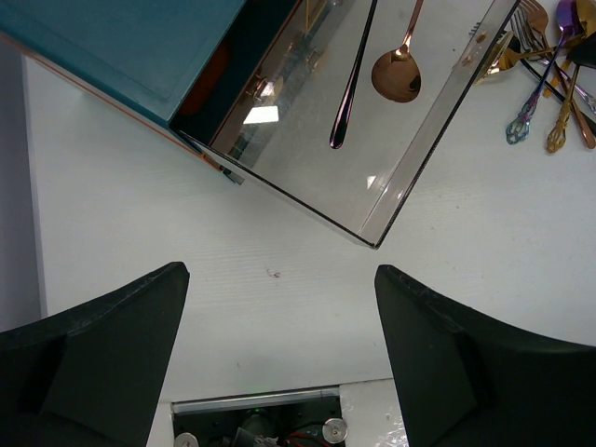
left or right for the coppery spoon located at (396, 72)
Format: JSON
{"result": "right"}
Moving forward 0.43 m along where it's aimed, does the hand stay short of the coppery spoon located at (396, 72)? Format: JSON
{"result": false}
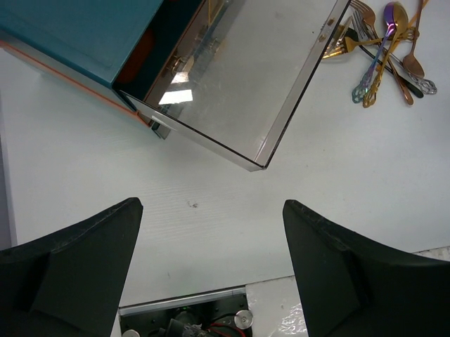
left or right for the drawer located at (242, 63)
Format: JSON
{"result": "right"}
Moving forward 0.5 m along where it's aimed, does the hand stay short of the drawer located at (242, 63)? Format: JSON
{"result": false}
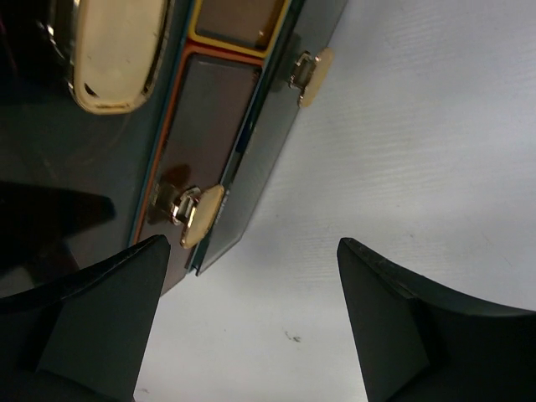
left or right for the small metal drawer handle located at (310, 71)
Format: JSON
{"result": "right"}
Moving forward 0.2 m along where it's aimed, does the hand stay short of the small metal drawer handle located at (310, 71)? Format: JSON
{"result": false}
